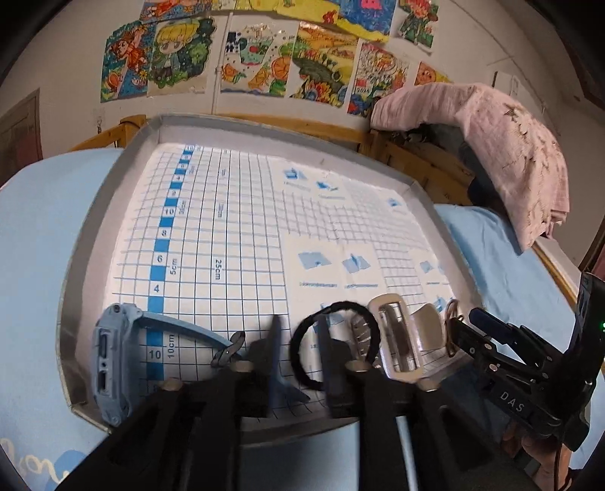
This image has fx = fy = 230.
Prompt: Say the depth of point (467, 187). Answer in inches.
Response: Its depth is about 20.1 in.

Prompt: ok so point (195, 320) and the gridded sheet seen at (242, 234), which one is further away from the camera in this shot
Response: The more distant is the gridded sheet seen at (242, 234).

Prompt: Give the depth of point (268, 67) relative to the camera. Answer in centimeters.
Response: The depth is 65.8 cm.

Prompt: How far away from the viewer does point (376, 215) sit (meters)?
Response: That's 0.250 m.

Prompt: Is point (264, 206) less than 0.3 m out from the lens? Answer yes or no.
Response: yes

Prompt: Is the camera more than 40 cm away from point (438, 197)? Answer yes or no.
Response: yes

